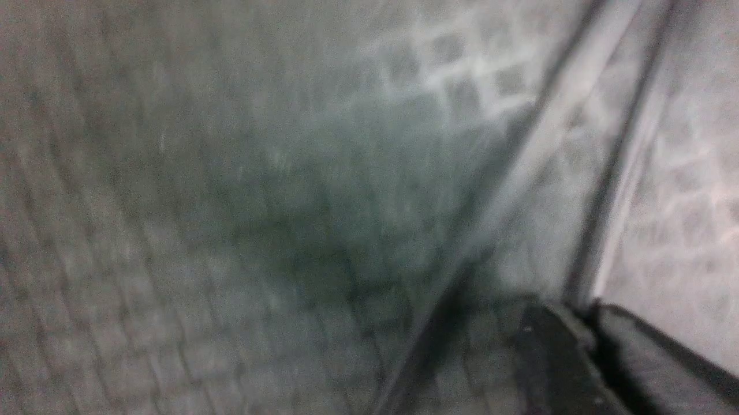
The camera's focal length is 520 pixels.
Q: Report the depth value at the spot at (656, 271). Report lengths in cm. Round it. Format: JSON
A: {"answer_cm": 12}
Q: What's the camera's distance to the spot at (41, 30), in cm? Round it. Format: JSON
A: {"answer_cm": 11}
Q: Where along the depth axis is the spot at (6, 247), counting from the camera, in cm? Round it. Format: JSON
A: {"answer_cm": 12}
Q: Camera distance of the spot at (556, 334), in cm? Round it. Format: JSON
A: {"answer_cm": 10}
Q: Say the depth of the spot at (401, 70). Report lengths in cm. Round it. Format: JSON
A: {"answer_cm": 11}
